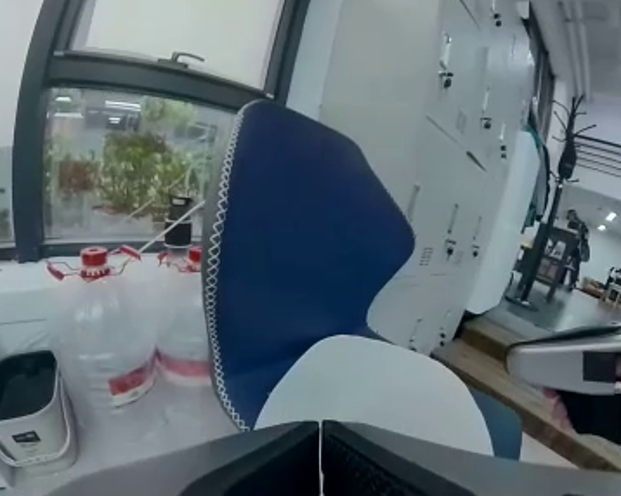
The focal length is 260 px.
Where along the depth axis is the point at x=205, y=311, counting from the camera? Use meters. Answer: 0.284 meters
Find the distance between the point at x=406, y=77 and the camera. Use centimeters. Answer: 67.6 centimeters
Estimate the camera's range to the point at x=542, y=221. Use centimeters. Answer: 194.7 centimeters
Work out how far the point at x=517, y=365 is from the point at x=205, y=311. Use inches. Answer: 11.9 inches
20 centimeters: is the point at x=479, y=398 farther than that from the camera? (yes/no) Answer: Yes
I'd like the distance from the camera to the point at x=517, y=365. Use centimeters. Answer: 14.0 centimeters
